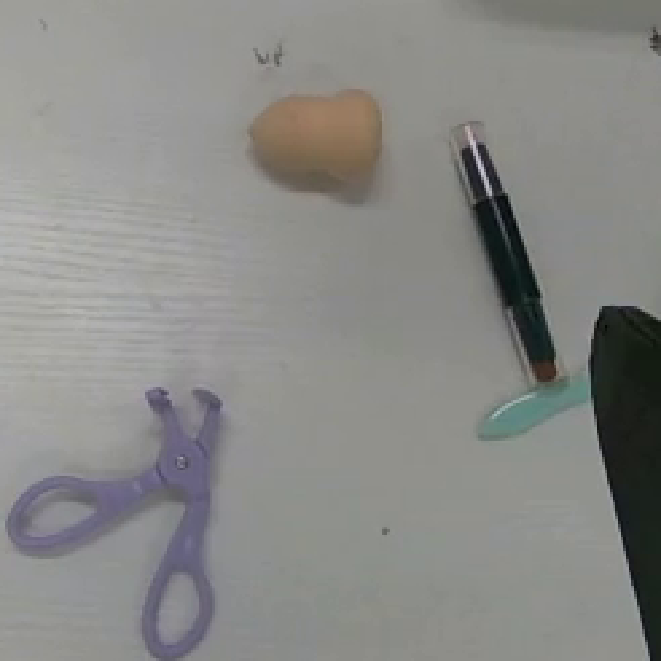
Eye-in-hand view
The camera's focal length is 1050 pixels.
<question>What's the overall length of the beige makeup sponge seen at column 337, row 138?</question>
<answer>about 2.2 inches</answer>
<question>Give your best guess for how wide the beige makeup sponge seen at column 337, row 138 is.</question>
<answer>about 1.3 inches</answer>
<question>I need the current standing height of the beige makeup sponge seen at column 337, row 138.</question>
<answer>about 1.3 inches</answer>
